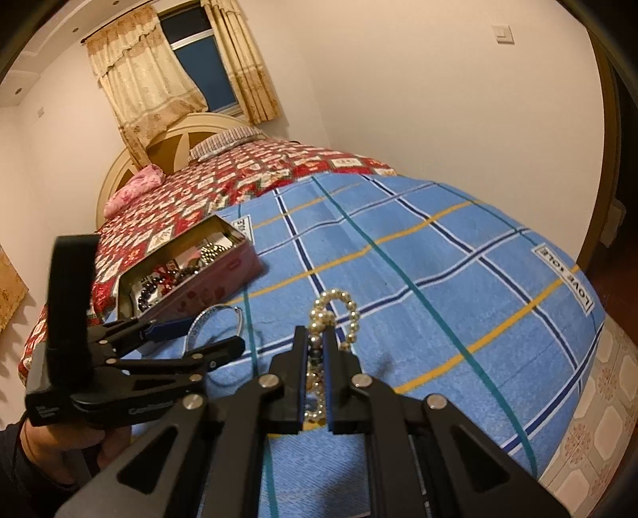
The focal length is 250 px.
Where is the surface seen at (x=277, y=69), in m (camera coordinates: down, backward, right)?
(-1.956, -1.734, -0.322)

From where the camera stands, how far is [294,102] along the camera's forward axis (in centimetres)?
198.9

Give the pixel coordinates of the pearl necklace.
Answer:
(335, 309)

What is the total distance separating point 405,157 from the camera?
1.42 metres

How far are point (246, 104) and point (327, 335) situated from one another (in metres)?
2.37

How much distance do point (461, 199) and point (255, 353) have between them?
0.31 m

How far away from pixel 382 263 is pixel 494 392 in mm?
164

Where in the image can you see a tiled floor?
(598, 418)

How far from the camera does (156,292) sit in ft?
1.04

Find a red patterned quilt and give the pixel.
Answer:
[223,187]

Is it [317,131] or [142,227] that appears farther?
[317,131]

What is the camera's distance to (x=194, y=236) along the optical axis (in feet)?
1.20

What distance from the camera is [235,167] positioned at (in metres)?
0.96

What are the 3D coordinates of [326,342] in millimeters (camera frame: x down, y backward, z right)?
(30, -104, 7)

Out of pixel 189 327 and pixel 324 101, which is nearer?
pixel 189 327

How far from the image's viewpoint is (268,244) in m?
0.34

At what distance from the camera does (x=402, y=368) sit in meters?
0.15

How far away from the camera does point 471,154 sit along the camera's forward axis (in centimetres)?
92.8

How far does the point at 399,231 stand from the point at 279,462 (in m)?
0.26

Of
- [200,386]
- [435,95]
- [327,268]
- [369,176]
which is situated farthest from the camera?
[435,95]
